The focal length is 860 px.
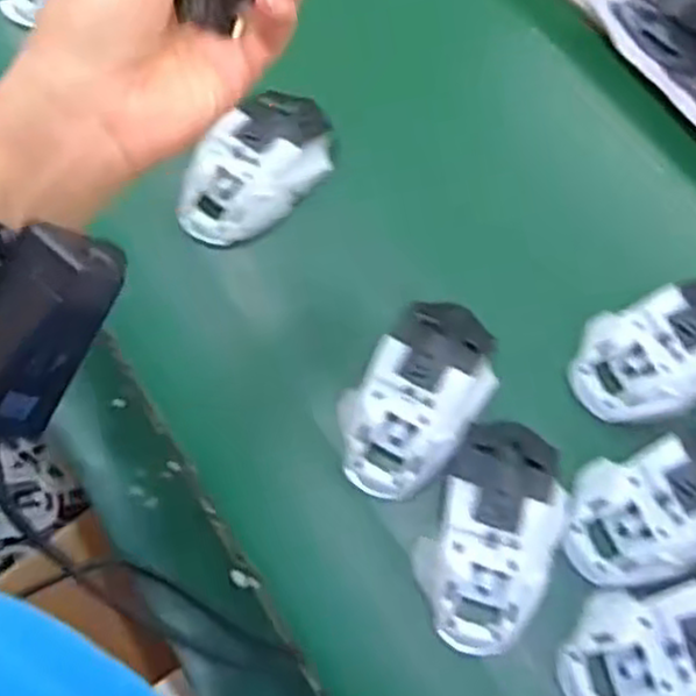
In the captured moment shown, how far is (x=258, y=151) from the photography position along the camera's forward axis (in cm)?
52.3

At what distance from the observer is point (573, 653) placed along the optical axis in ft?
1.449

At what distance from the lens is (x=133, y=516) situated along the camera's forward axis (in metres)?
0.477

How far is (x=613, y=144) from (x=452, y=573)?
0.994ft

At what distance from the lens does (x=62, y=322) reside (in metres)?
0.265

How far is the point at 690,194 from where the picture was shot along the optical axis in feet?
1.742

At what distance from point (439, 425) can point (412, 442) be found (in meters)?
0.017

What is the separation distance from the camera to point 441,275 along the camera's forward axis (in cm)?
59.7

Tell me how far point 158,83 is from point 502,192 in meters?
0.338

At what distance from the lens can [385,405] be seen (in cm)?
47.0

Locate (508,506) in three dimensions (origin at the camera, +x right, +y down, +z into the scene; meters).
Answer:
(0.083, 0.080, 0.444)

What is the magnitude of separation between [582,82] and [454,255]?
0.491 ft

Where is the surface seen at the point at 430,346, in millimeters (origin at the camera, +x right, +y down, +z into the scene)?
(47, -2, 480)

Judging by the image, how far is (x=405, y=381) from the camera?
0.468 meters

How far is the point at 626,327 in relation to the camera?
1.588ft

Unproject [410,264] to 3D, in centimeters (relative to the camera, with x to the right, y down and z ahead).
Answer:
(4.5, -6.0, 59.9)

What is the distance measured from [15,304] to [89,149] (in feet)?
0.192
